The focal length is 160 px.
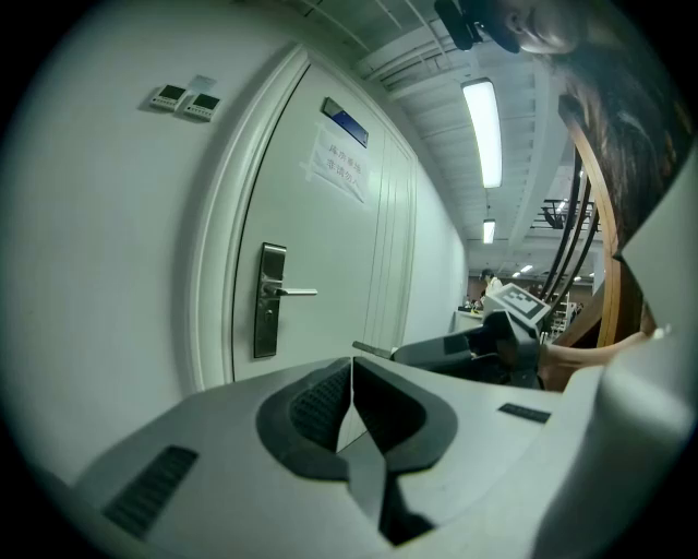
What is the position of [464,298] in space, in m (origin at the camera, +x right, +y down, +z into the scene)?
(2.652, 0.457, 3.424)

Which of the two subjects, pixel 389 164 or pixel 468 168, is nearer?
pixel 389 164

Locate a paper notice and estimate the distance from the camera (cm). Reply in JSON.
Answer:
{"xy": [338, 164], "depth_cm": 57.5}

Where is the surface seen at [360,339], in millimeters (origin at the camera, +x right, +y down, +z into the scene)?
(43, 286, 757)

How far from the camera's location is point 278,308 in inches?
17.96

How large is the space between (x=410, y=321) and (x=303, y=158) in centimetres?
116.4

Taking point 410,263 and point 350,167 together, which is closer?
point 350,167

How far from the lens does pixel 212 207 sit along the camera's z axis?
0.295 metres

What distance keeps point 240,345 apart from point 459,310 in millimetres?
3206

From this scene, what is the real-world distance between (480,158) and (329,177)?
64.61 inches

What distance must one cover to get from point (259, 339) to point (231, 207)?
0.357m

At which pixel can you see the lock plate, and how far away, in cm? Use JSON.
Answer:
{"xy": [269, 299], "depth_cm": 43.4}

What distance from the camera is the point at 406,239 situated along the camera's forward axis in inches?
40.16

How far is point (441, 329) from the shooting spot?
6.407ft

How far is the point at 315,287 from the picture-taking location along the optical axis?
0.557 m

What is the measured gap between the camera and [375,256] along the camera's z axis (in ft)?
2.607

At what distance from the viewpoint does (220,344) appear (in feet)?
1.118

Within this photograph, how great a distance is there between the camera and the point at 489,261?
3477mm
